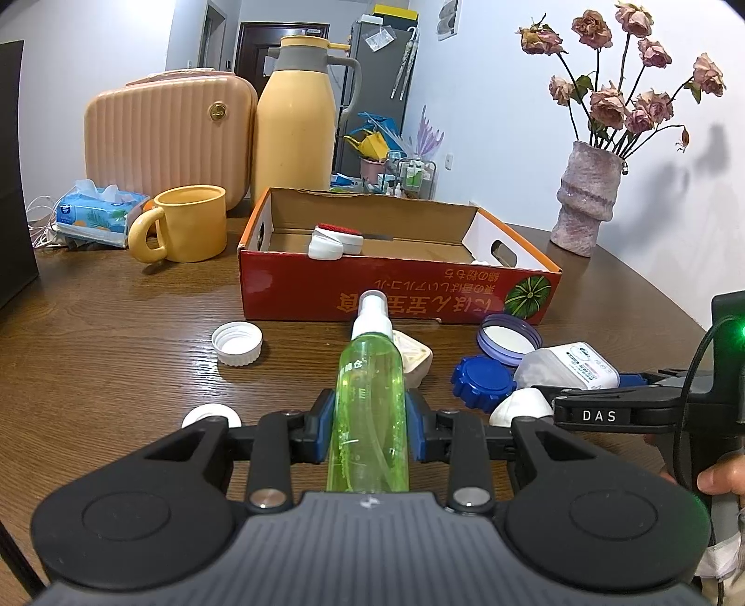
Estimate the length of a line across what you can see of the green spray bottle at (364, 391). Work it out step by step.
True size ≈ 2.8 cm
Endpoints: (336, 391), (404, 391)
Size in the image = 404 - 336 = 68 px
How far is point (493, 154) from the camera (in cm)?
140.7
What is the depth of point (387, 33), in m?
2.287
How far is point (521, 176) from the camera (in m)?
1.214
